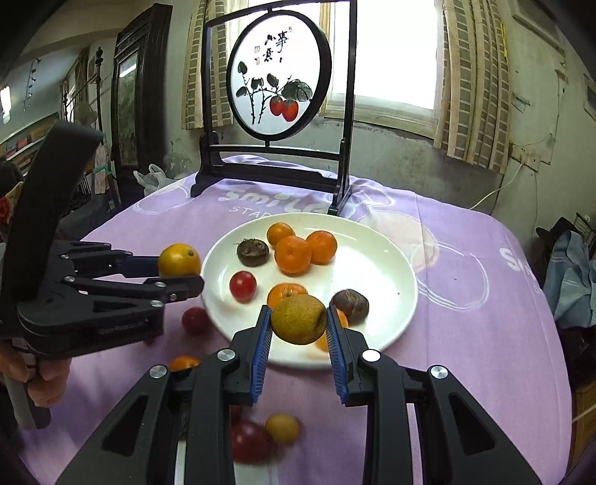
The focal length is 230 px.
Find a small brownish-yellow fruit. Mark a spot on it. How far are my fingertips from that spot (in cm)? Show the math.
Where the fingertips would meet: at (301, 317), depth ≈ 12.9 cm
Small brownish-yellow fruit: at (298, 318), depth ≈ 10.6 cm
Ahead = object depth − fingertip depth = 10.6 − 12.9 = -2.3 cm
Right of the fingertips ≈ -0.2 cm
Down from the fingertips ≈ -0.6 cm
Total distance = √(ahead² + right² + down²) = √((-2.3)² + (-0.2)² + (-0.6)²) = 2.4 cm
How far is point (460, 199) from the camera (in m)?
0.857
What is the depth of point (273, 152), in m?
0.449
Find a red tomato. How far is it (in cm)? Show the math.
Position in the image: (243, 286)
Edge pixels: (243, 270), (243, 303)
Apparent span = 303 − 270 = 33 px
Physical span ≈ 3.6 cm
Distance = focal length × physical span ÷ apparent span = 230 × 3.6 ÷ 33 = 25.1 cm
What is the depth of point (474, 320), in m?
0.221
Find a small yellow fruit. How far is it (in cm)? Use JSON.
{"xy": [282, 427], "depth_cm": 13.4}
